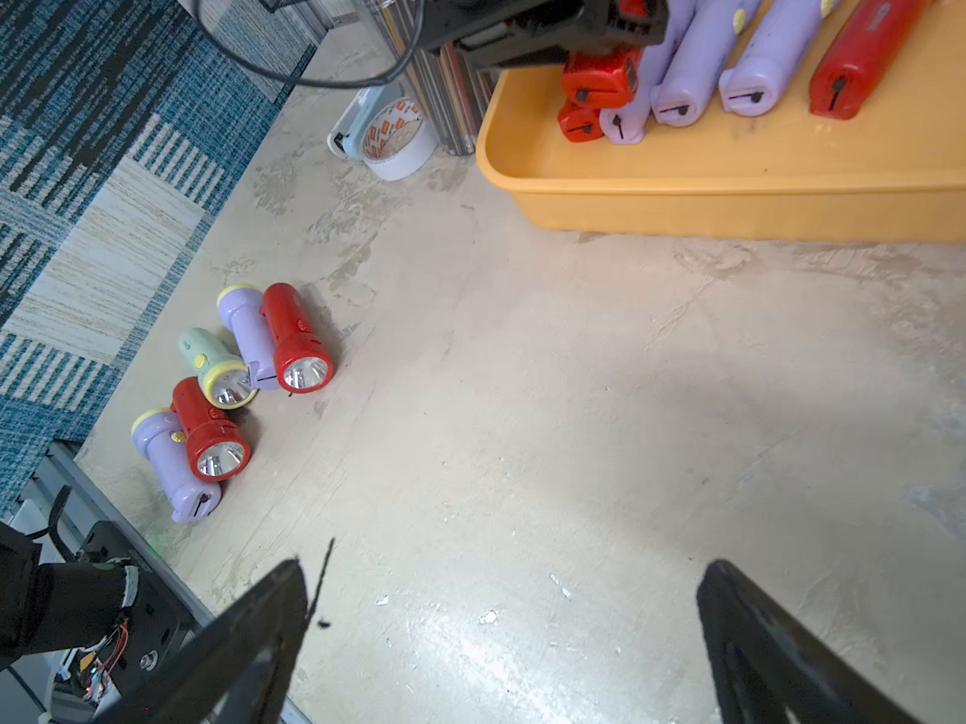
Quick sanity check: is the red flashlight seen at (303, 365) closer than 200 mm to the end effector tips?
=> nope
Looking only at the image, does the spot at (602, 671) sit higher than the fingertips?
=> nope
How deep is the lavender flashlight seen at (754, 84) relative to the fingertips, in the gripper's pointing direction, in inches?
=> 10.3 in
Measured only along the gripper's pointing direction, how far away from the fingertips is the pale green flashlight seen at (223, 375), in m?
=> 0.283 m
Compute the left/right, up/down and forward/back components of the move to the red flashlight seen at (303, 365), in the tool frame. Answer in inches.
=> left by 7.2 in / down by 3.2 in / forward by 10.3 in
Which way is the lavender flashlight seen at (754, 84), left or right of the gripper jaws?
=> right
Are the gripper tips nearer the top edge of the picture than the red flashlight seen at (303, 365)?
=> nope
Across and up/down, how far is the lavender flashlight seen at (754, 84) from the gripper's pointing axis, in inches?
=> right by 6.6 in / up by 4.7 in
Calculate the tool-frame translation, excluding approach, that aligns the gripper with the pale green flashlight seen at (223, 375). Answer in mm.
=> left by 276 mm / down by 103 mm
